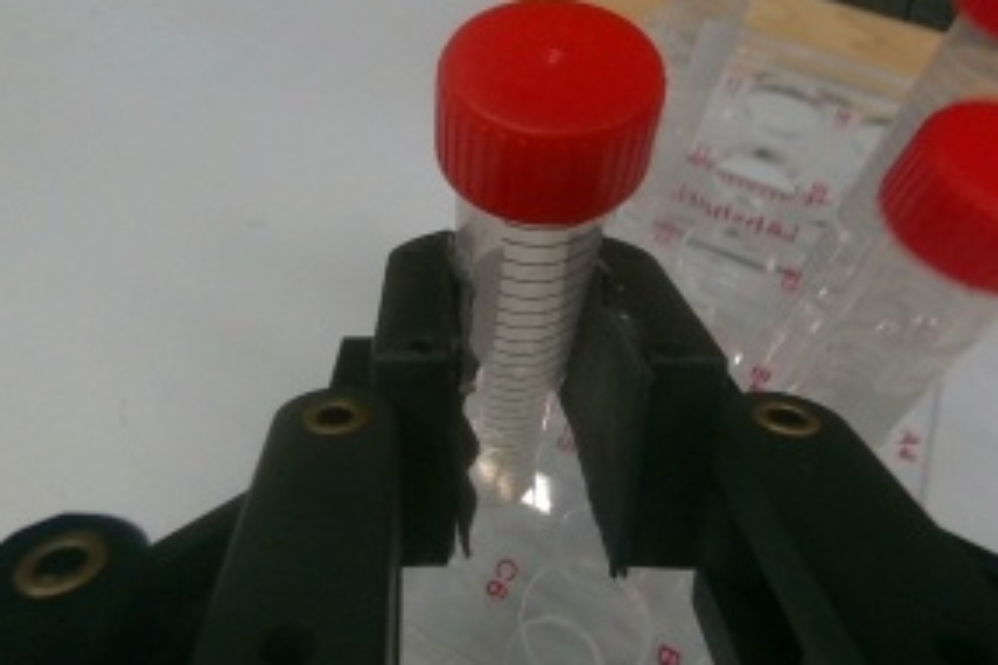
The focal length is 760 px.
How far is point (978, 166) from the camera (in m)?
0.079
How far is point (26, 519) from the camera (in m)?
0.185
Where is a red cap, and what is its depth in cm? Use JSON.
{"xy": [551, 68], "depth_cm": 5.6}
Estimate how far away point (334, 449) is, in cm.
6.5
